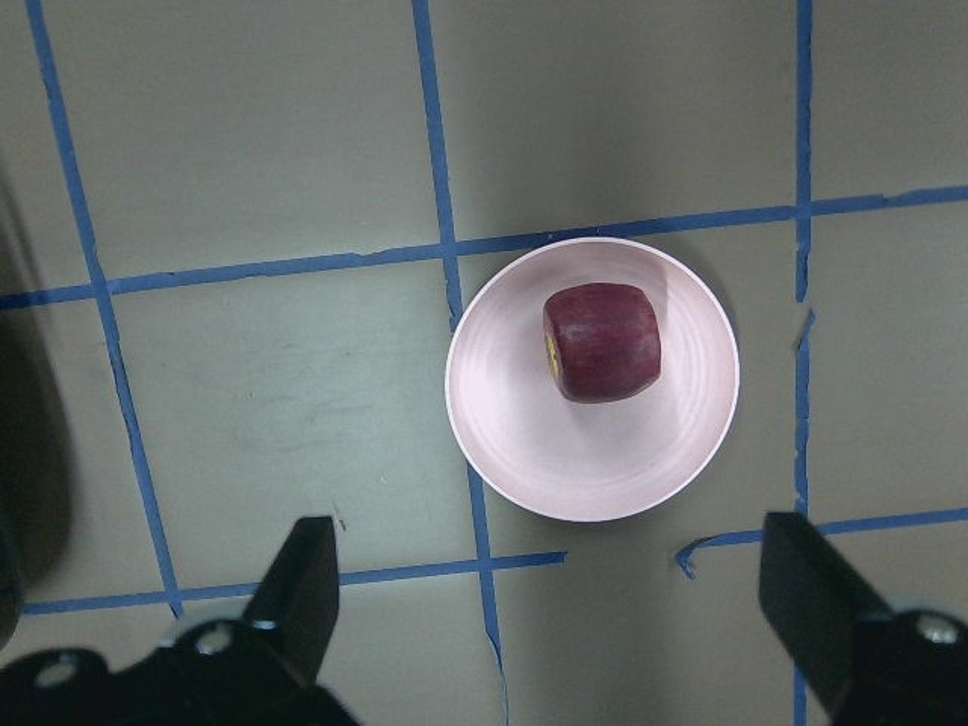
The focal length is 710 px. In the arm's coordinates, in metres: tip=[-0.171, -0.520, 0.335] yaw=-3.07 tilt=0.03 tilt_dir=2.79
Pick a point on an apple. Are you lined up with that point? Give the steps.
Apple: pixel (602, 344)
Where the gripper would land: (509, 311)
Gap right in the picture ≈ 0.053 m
Gap up in the picture ≈ -0.010 m
Picture right, in the arm's axes = (cos(yaw), sin(yaw)) = (cos(-3.07), sin(-3.07)) = (-0.997, -0.072)
Picture up, in the arm's axes = (-sin(yaw), cos(yaw)) = (0.072, -0.997)
Move = gap right × picture right + gap up × picture up = 0.053 × (-0.997, -0.072) + (-0.010) × (0.072, -0.997) = (-0.054, 0.006) m
New position = tip + move = (-0.171, -0.520) + (-0.054, 0.006) = (-0.225, -0.514) m
Length of the move = √((-0.054)² + 0.006²) = 0.054 m
Lined up (within 0.02 m)? 0.054 ≥ 0.02, so no
